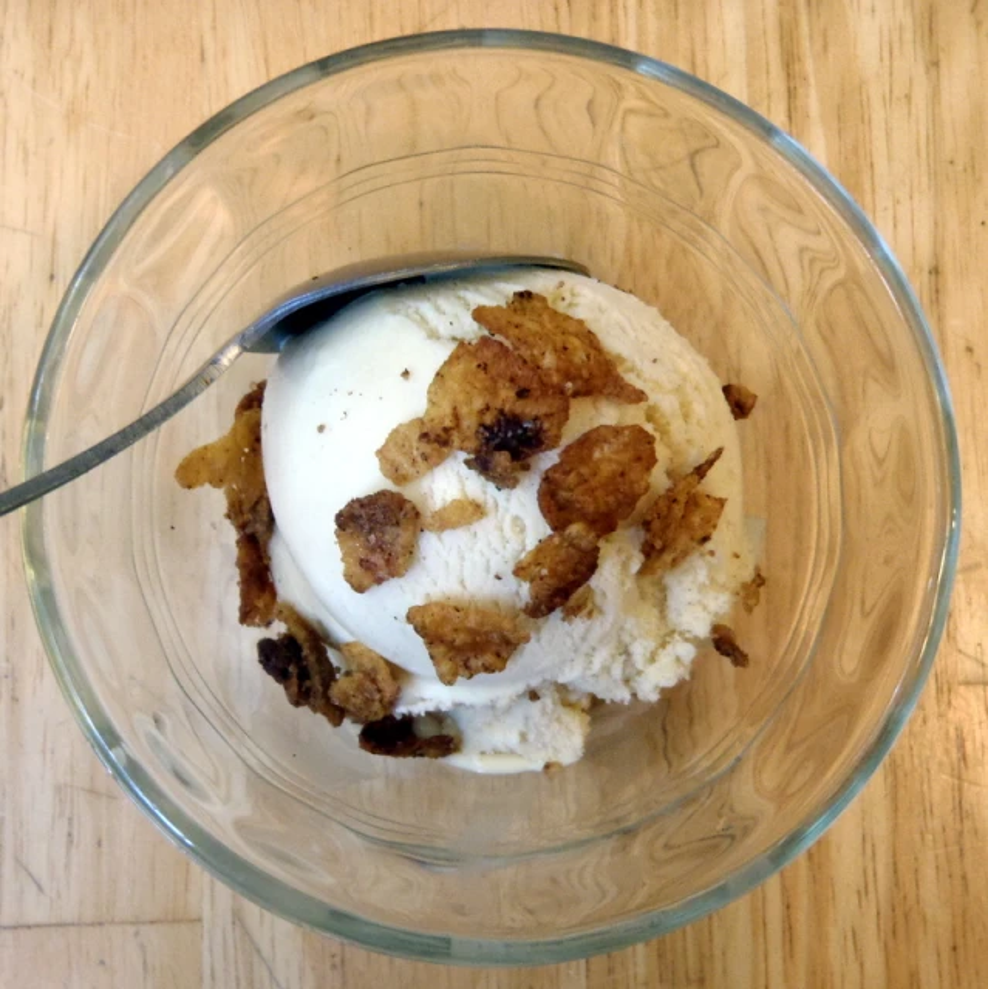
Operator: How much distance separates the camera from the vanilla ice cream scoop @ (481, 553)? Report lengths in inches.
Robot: about 6.9 in
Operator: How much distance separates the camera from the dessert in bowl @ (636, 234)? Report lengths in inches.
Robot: about 8.2 in
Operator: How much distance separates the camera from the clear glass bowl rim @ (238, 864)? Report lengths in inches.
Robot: about 7.0 in
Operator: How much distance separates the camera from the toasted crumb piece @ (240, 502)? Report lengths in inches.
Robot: about 7.7 in
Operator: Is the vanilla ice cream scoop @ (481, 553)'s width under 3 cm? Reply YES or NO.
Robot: NO
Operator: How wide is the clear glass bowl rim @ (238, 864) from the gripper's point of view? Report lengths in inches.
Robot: about 4.9 in
